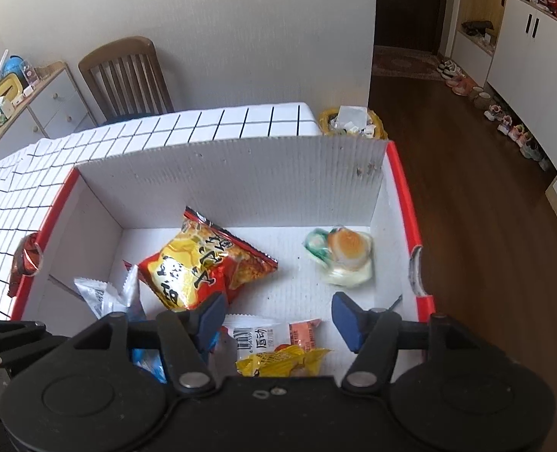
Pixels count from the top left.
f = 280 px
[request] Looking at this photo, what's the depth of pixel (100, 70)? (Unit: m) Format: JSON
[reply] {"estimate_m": 0.893}
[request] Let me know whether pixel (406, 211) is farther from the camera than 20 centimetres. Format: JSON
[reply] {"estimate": false}
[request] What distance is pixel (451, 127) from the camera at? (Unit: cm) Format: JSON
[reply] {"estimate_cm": 148.4}
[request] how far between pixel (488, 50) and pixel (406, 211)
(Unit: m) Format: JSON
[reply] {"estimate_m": 2.356}
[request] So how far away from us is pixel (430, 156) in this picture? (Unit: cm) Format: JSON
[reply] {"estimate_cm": 134.6}
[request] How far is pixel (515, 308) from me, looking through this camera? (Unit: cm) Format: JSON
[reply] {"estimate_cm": 83.6}
